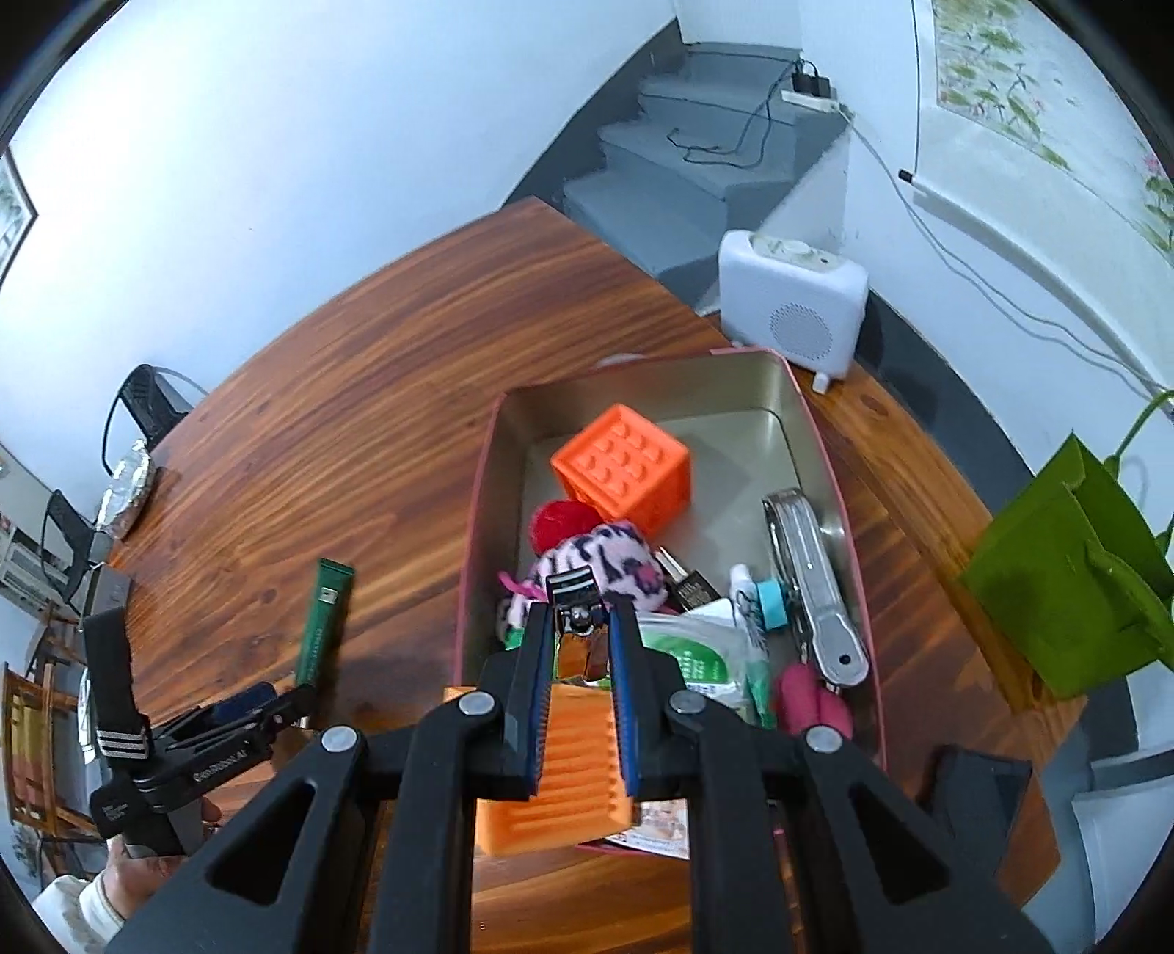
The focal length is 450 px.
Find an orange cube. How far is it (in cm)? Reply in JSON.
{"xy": [624, 470], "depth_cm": 22.8}
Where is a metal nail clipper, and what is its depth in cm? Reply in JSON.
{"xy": [577, 595], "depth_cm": 12.9}
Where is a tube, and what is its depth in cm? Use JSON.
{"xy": [323, 617], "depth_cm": 27.6}
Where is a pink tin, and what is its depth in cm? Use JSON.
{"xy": [808, 419], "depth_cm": 20.9}
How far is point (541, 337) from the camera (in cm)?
39.1
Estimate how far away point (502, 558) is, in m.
0.250
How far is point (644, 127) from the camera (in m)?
1.306
